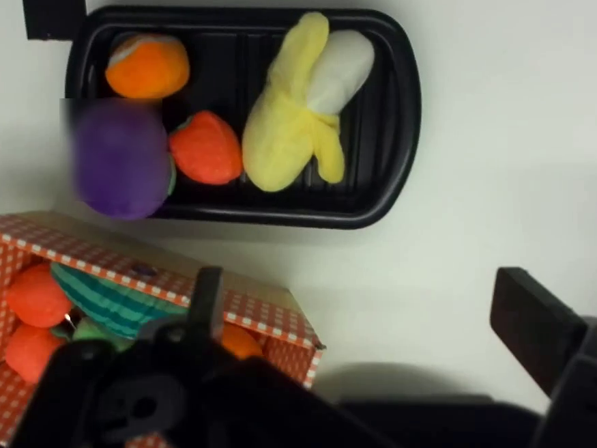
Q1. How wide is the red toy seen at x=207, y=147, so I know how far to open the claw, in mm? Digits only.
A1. 49

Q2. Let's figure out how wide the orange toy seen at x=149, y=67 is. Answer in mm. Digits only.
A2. 56

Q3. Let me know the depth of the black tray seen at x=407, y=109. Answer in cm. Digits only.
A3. 33.9

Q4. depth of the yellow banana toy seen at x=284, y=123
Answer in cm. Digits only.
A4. 32.9

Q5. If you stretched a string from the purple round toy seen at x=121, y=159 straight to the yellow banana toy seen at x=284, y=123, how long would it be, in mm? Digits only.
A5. 112

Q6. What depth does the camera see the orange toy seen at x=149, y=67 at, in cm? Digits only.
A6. 33.6

